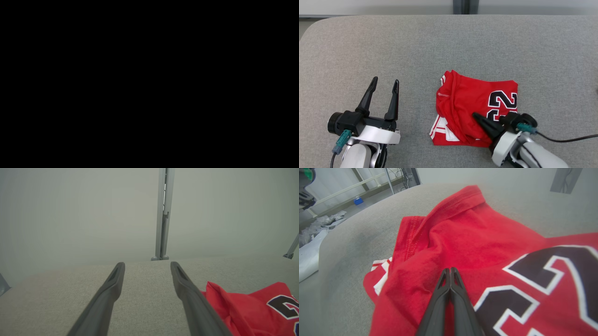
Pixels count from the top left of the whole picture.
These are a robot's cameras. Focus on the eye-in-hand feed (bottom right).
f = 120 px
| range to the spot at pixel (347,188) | 1.373 m. |
